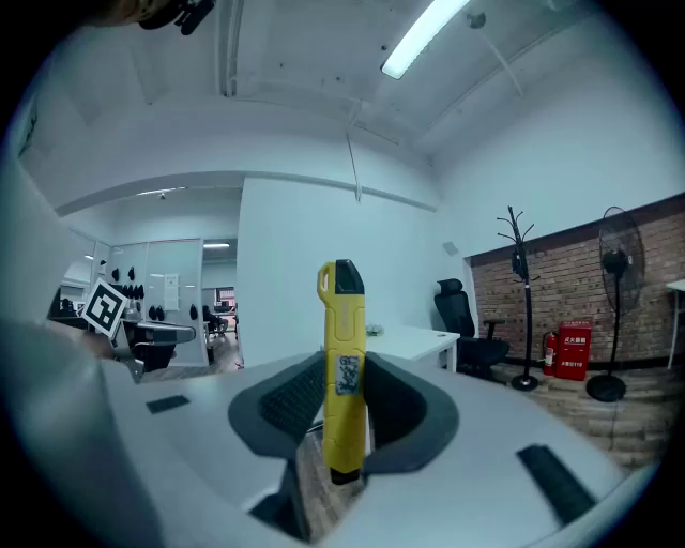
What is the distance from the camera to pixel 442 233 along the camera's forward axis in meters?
2.03

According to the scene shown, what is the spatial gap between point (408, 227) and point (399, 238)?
23.0 centimetres

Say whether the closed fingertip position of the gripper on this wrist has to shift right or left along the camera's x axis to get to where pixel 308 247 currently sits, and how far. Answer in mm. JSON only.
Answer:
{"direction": "left", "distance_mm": 281}

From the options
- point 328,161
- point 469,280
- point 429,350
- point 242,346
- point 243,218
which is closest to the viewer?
point 429,350

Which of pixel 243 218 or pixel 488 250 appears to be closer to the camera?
pixel 243 218

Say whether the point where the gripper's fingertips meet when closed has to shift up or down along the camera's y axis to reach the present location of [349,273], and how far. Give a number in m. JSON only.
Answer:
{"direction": "up", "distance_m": 0.053}

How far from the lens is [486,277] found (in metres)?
1.75

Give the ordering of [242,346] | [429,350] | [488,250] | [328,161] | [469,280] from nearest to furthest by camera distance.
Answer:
[429,350], [242,346], [328,161], [488,250], [469,280]

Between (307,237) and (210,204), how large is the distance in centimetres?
286.9

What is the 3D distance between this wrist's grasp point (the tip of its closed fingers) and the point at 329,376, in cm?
1.9

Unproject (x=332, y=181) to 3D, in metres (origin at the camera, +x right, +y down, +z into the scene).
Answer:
(-0.115, -0.880, 1.425)

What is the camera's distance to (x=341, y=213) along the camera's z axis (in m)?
1.46

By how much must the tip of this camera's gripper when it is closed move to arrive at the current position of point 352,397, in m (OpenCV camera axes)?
(0.013, 0.033, -0.010)

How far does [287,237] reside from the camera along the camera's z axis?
1222 millimetres

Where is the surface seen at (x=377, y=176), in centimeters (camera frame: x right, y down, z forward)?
(37.3, -110.3, 165.6)

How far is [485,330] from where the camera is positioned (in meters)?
1.73

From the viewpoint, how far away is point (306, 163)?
52.51 inches

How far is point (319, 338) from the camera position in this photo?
1.20 metres

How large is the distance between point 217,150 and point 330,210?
120.1 centimetres

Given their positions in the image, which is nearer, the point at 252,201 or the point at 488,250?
the point at 252,201

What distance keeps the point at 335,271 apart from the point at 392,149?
8.402 feet

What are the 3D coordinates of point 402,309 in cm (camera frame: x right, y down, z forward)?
(59.2, 37.1, 156.3)

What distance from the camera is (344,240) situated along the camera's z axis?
141.9cm

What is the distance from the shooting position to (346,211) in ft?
4.86

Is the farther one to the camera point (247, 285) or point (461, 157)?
point (461, 157)

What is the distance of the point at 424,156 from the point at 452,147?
493 millimetres

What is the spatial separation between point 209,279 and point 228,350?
5.391 ft
